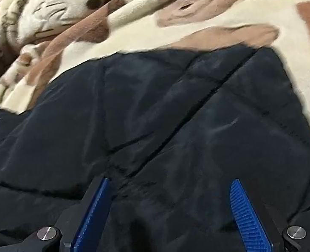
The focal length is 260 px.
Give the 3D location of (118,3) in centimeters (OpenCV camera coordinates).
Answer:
(-9.7, -31.2, 61.4)

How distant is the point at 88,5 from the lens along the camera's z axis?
651 millimetres

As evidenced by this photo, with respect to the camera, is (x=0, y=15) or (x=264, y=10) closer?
(x=264, y=10)

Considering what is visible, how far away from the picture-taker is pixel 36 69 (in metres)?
0.654

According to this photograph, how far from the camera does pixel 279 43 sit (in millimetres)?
324

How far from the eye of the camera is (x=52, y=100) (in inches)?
8.53

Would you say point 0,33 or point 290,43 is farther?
point 0,33

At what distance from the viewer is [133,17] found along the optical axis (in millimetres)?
578

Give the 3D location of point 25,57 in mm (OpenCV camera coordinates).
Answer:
(-386, -197, 687)

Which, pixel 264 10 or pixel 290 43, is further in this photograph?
pixel 264 10

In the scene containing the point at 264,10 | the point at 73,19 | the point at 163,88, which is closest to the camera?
the point at 163,88

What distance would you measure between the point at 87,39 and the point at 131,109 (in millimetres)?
478

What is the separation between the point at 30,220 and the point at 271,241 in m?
0.169

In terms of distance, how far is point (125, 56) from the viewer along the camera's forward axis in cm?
21.3

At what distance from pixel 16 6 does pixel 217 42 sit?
69.7 centimetres

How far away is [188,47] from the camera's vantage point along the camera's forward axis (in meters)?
0.412

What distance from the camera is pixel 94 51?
0.570 metres

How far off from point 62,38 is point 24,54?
5.21 inches

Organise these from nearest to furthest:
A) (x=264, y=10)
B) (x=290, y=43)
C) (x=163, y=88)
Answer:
(x=163, y=88), (x=290, y=43), (x=264, y=10)

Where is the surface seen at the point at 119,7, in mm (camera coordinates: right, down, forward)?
(-93, -300, 611)

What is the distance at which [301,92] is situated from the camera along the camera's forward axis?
0.880 ft

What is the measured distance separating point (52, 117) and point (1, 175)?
7.8 centimetres
